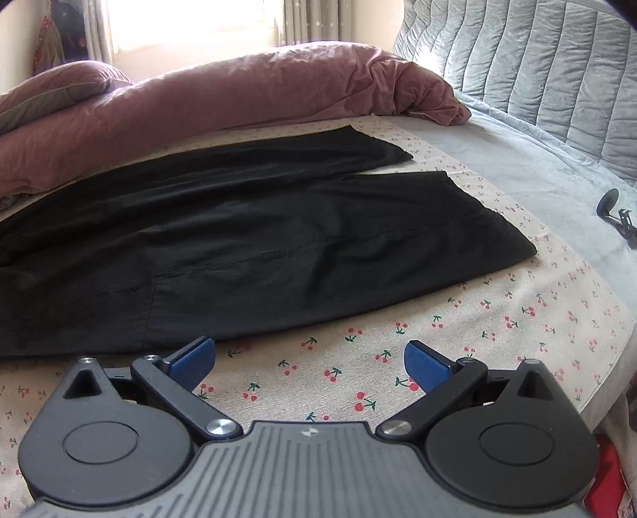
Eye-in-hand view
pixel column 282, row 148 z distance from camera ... 462 mm
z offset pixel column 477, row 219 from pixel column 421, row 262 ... 73 mm
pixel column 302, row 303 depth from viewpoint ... 227 mm
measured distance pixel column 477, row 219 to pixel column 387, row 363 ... 256 mm
